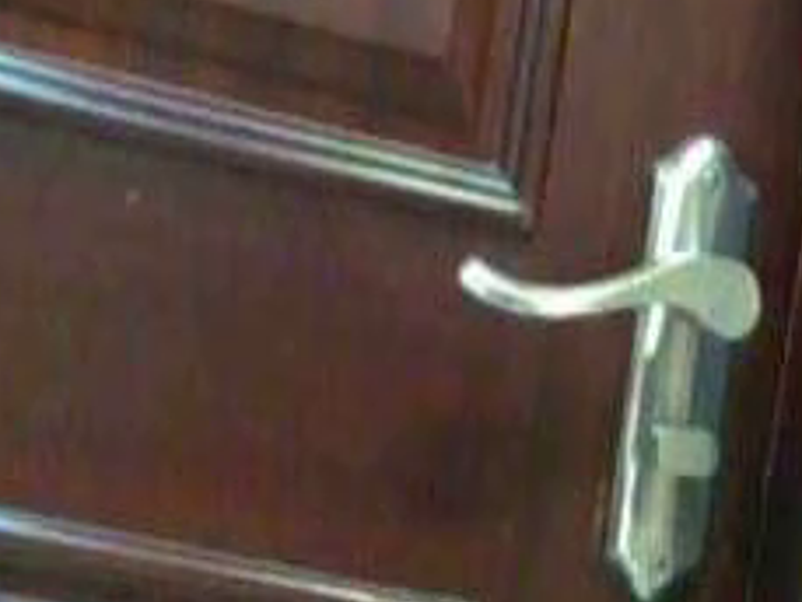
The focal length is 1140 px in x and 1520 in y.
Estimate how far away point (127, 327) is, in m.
0.451
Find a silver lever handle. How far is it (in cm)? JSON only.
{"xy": [705, 288], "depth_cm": 43.1}
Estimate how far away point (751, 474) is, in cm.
47.5
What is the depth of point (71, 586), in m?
0.456
